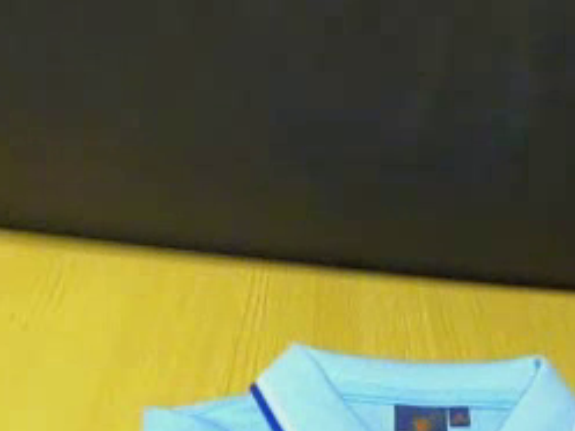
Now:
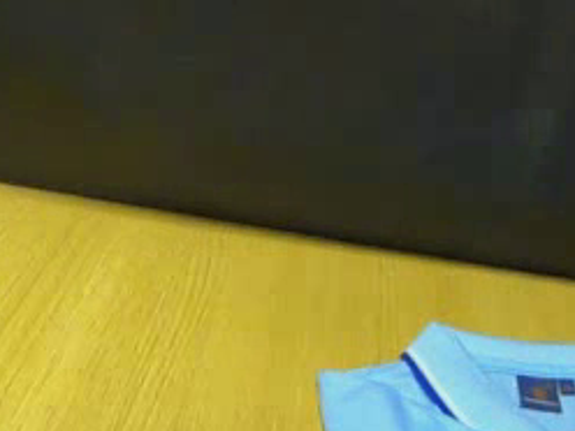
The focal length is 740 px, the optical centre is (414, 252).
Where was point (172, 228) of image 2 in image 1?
[26, 248]
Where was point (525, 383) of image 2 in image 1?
[405, 414]
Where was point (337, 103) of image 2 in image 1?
[171, 95]
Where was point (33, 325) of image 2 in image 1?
out of view
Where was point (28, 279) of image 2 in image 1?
out of view
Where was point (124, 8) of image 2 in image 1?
out of view
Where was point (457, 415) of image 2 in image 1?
out of view
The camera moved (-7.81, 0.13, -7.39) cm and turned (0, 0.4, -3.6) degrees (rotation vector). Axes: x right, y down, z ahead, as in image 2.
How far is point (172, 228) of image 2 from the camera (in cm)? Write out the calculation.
Same point in image 1: (26, 248)
Lens distortion: too large to triangulate
Estimated depth ~ 49.0 cm
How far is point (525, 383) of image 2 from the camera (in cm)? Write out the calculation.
Same point in image 1: (405, 414)
Lens distortion: too large to triangulate
Estimated depth ~ 41.5 cm
